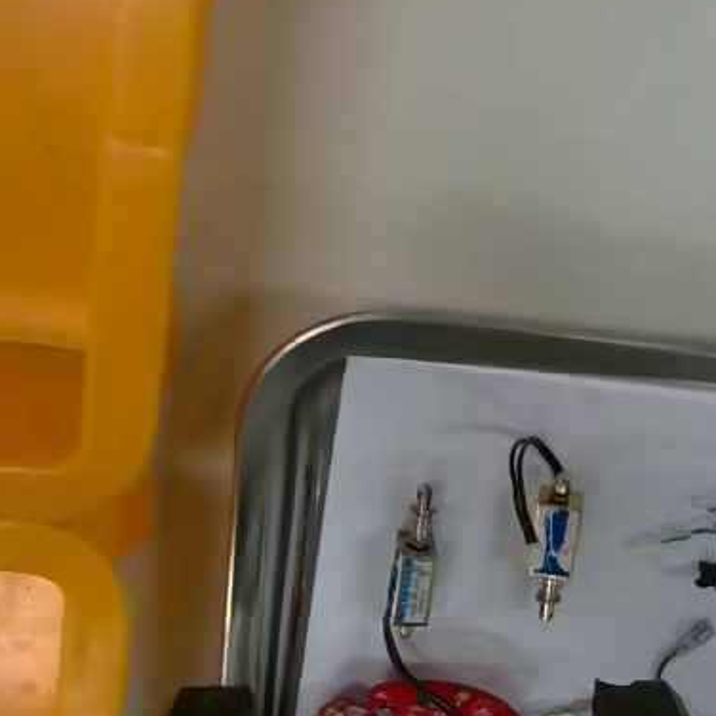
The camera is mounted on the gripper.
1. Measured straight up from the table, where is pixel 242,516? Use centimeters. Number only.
2.4
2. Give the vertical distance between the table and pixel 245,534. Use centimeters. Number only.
2.3
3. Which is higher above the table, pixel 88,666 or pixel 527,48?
pixel 88,666
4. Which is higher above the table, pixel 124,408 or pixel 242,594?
pixel 124,408
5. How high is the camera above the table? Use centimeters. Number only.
23.3
